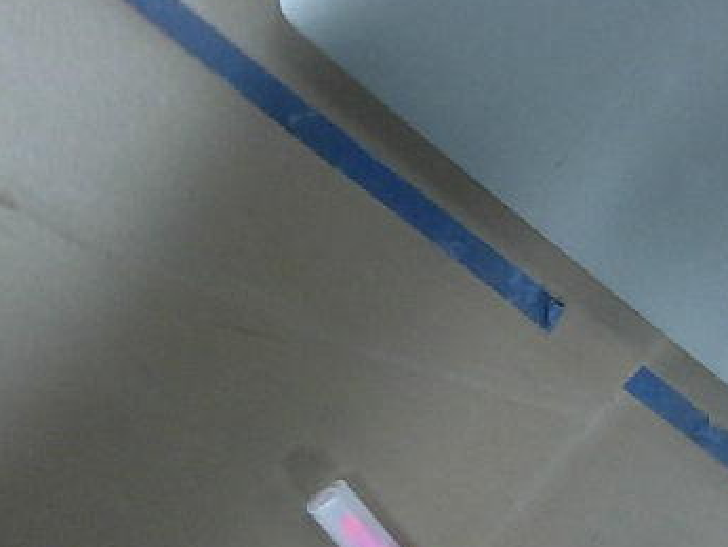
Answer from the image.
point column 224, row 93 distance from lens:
29.2 centimeters
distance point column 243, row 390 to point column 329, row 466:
3.8 centimeters
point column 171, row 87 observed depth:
29.2 centimeters
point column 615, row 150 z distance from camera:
28.6 centimeters
